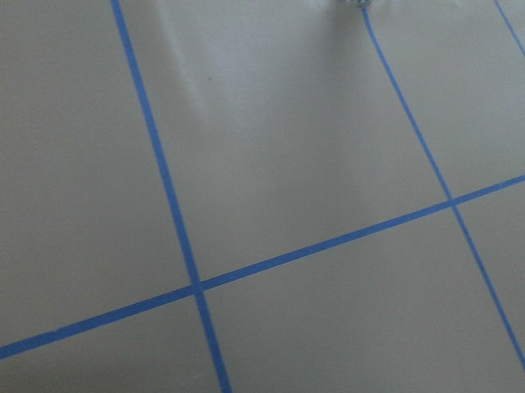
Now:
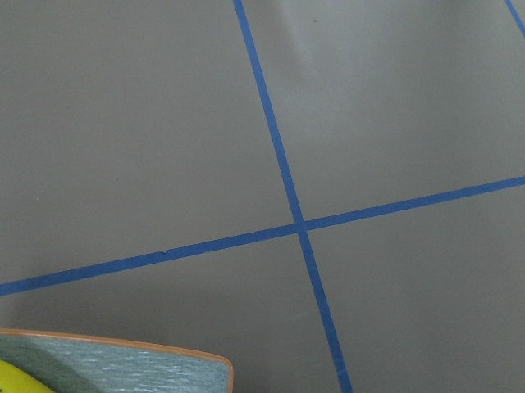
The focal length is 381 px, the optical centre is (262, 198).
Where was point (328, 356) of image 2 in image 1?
out of view
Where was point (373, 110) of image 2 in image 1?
[265, 167]
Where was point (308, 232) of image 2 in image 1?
[204, 292]
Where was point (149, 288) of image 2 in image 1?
[38, 370]
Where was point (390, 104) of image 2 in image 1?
[280, 160]
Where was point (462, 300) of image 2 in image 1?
[344, 342]
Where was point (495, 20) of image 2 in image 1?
[372, 78]
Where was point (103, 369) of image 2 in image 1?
out of view
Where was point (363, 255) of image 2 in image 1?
[257, 309]
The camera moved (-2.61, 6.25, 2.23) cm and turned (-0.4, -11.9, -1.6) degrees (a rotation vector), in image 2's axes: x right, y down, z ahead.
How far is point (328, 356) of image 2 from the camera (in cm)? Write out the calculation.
In image 1: out of view, so can't triangulate
Depth by eye ≈ 35.1 cm
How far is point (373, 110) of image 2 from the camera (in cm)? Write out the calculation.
In image 1: (265, 167)
Lens distortion: small
With the camera's turn undone = (265, 167) rotated by (0.4, 11.9, 1.6) degrees = (346, 165)
Parallax in y = 165 − 110 = 55 px
Pixels from centre = 165 − 198 = -33 px
Depth = (focal length × move down − pixels from centre × move ahead) ÷ parallax = (381 × 6.25 − (-33) × 2.23) ÷ 55 = (2381.25 − (-73.59)) ÷ 55 = 2454.84 ÷ 55 = 44.6 cm
